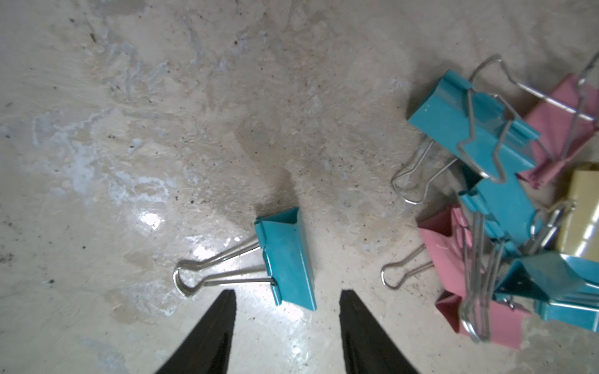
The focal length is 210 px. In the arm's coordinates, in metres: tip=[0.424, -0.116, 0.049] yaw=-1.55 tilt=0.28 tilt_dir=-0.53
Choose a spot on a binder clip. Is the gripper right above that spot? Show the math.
Binder clip: pixel (279, 229)
Spot straight below the gripper: (284, 270)
Offset right in the image ≈ -0.002 m
Offset up in the image ≈ 0.024 m
Image right, in the arm's axes = (cos(yaw), sin(yaw)) = (cos(-1.55), sin(-1.55)) = (0.021, -1.000)
Image up, in the arm's axes = (-sin(yaw), cos(yaw)) = (1.000, 0.021)
Move = offset right · image right + offset up · image up = -0.002 · (0.021, -1.000) + 0.024 · (1.000, 0.021) = (0.024, 0.003) m
Goal = tip + move = (0.424, -0.116) + (0.024, 0.003) = (0.448, -0.113) m
Distance to move = √(0.024² + 0.003²) = 0.024 m
Lined up (within 0.02 m)? 0.024 ≥ 0.02, so no
